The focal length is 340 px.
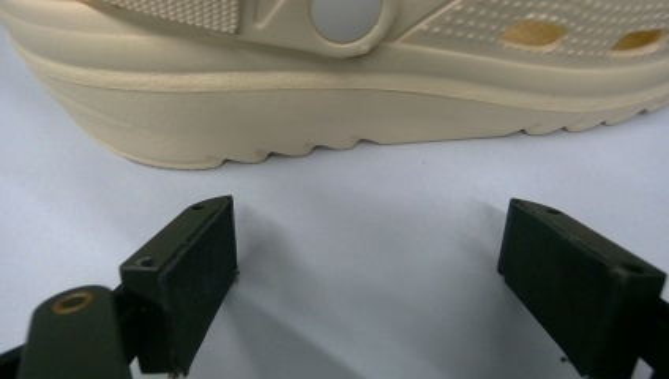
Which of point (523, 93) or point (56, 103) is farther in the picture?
point (56, 103)

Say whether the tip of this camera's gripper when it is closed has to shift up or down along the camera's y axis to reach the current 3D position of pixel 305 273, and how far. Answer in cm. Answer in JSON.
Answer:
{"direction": "down", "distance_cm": 2.0}

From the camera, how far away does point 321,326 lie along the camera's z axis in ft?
0.34

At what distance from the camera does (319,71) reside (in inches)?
3.70

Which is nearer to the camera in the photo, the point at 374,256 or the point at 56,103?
the point at 374,256

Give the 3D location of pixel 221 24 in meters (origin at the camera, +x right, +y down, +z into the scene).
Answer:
(-0.025, -0.037, 0.077)

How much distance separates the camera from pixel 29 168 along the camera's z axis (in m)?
0.12

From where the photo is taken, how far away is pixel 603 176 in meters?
0.13

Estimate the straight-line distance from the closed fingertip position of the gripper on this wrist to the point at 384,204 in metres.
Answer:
0.01

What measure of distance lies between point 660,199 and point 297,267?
13.3cm

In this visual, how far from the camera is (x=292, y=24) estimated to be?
80 millimetres

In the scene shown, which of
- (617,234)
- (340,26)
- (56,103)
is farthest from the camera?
(56,103)

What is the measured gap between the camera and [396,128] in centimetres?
12.1

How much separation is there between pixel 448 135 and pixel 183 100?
91 millimetres

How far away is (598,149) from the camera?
13.3 centimetres

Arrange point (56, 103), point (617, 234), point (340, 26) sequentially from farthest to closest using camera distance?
point (56, 103) > point (617, 234) > point (340, 26)

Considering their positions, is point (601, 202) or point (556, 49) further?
point (601, 202)

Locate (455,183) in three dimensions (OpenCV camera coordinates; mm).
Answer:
(44, -2, 124)

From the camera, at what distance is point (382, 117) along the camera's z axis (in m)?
0.11

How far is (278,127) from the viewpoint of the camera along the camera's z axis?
0.11 metres

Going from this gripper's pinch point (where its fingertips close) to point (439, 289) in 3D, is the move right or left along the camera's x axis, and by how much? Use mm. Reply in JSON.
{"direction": "right", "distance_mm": 24}

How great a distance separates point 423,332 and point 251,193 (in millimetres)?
72

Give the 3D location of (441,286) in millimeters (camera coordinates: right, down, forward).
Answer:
(34, 31, 108)

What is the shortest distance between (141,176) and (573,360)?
136 mm

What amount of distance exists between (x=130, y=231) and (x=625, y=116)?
18.3 centimetres

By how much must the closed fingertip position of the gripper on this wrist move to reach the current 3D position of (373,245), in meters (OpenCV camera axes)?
(0.004, 0.012, 0.001)
